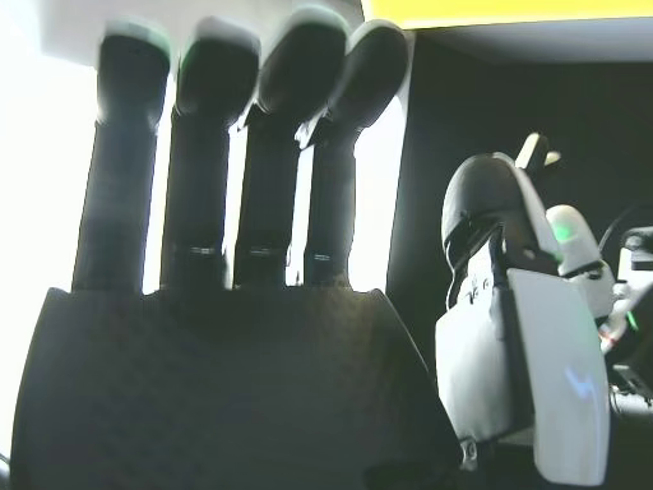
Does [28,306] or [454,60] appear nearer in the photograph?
[28,306]

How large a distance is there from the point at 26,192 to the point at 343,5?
0.403 m

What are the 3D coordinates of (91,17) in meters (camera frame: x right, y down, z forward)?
(-0.195, -0.189, 0.333)

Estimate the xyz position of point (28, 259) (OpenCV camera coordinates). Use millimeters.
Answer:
(-253, 12, 341)

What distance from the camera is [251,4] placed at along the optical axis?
0.423 m

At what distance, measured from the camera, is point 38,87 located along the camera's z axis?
322 mm

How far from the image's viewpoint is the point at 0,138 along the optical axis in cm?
31.4

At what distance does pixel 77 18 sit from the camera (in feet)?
1.072

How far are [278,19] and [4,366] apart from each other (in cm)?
43.1

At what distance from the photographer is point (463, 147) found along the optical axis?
635 mm

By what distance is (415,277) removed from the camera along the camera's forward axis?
2.143ft

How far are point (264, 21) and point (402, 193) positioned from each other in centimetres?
30.0

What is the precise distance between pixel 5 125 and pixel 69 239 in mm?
102

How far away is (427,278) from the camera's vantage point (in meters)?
0.662

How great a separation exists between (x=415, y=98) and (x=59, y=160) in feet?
1.499

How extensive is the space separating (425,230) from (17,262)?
516 mm

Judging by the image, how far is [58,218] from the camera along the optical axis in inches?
13.74

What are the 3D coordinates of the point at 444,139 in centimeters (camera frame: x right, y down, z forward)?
(18.2, -16.2, 61.9)

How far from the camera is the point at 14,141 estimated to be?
0.320 metres
